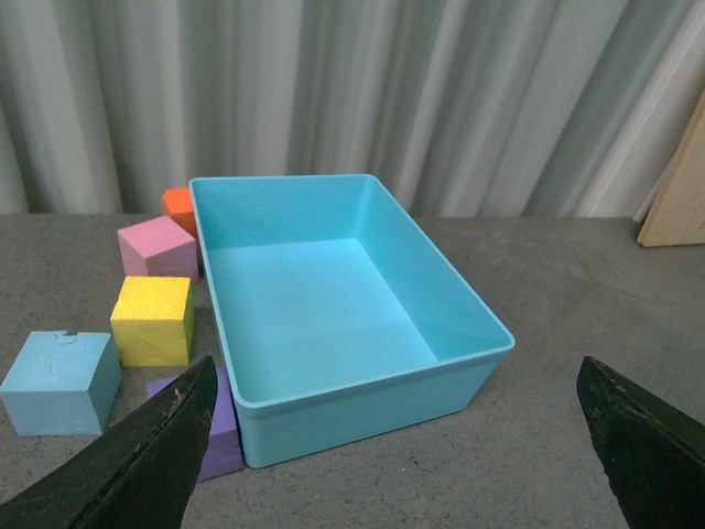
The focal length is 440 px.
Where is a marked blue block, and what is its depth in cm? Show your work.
Pixel: (62, 380)
Edge pixels: (60, 331), (60, 434)
Size in pixels = 434 - 331 = 103 px
True size ~ 8.3 cm
Depth = focal length * true size / size in pixels = 440 * 8.3 / 103 = 35.5 cm
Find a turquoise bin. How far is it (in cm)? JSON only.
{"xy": [356, 336], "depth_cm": 49.4}
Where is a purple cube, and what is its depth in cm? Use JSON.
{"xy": [224, 454], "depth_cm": 32.7}
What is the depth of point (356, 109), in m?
0.633
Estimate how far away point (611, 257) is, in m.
0.777
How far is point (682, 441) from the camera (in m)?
0.071
